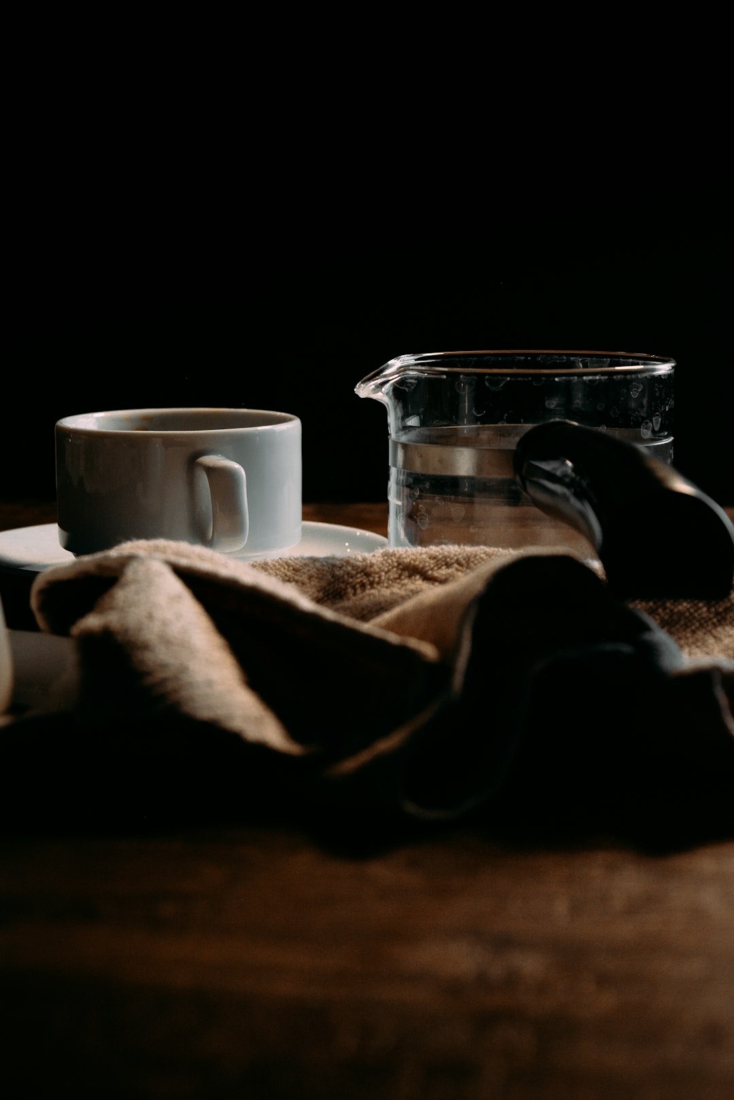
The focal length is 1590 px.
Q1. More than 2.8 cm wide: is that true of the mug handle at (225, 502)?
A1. No

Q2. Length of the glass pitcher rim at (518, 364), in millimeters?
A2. Roughly 112 mm

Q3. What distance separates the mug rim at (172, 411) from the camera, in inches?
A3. Roughly 23.4 in

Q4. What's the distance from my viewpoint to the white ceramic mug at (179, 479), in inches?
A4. Roughly 20.5 in

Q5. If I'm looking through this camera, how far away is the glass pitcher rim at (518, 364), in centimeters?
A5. Roughly 55.9 cm

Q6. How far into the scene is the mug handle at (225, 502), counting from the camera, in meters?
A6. Roughly 0.518 m

